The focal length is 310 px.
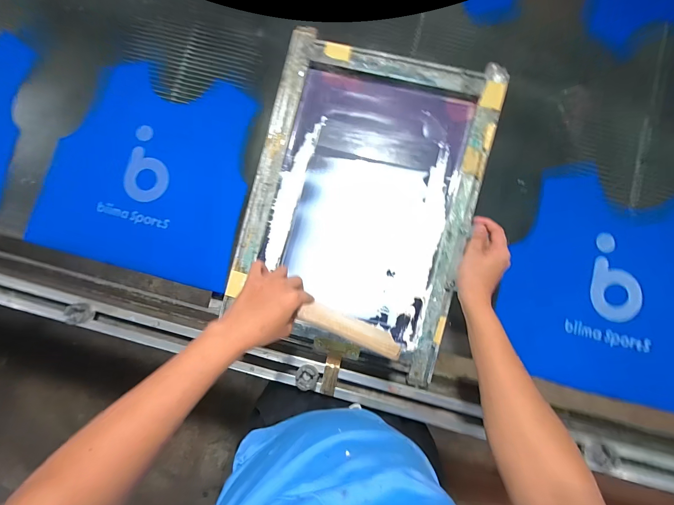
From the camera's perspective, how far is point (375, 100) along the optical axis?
0.599 metres

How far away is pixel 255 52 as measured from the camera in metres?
0.667

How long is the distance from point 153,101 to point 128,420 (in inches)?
24.56

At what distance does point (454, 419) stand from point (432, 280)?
23.8cm

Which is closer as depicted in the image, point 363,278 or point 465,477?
point 363,278

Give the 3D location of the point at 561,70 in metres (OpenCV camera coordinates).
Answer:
(0.454, -0.368, 0.627)

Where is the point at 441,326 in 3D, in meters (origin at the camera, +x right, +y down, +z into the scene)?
(0.186, 0.131, 0.553)

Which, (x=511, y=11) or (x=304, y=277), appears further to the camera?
(x=511, y=11)

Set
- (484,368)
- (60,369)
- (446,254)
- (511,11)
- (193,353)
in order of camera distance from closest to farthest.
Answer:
1. (193,353)
2. (484,368)
3. (446,254)
4. (511,11)
5. (60,369)

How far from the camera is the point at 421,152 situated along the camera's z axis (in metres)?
0.585

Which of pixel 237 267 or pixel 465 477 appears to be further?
pixel 465 477

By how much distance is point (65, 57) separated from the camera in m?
0.684

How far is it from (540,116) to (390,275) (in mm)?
434

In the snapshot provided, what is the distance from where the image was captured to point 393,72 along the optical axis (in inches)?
22.45

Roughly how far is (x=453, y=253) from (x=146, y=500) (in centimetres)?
176.6

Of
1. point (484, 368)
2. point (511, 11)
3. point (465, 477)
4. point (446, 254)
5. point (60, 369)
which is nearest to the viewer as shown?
point (484, 368)

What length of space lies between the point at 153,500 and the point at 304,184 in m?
1.682

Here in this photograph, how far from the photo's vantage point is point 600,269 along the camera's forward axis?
58.6 centimetres

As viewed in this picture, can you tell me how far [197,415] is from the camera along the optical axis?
1.290 metres

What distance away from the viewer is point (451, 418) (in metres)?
0.535

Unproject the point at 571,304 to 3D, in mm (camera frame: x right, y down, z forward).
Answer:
(472, 105, 626)

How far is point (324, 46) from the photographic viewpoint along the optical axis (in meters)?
0.582

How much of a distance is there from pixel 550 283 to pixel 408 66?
1.728 ft
